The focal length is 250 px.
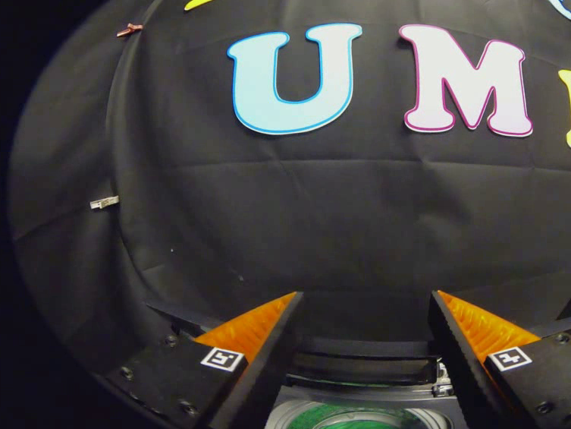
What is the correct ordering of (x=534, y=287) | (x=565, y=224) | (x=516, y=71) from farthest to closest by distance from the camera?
(x=534, y=287) > (x=565, y=224) > (x=516, y=71)

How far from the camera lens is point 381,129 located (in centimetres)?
46.1

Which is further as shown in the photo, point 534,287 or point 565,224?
point 534,287

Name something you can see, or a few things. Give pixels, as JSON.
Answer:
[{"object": "washing machine lid", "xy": [365, 367]}]

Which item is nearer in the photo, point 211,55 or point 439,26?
point 439,26

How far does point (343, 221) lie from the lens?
54.5 cm

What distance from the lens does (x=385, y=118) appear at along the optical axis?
1.480 ft

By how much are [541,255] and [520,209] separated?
205 mm

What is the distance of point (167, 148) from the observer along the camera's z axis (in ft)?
2.000

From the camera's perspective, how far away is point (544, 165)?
13.77 inches

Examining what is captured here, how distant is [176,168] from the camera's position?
0.620 meters

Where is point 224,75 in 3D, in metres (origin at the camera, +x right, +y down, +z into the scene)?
(-0.182, -0.371, 0.508)

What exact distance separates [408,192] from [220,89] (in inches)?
20.78

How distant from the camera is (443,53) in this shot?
1.172 feet

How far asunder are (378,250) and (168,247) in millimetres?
635

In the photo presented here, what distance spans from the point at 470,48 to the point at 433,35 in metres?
0.099

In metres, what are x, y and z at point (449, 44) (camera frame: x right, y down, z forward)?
(0.324, -0.456, 0.342)

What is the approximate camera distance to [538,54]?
0.242m
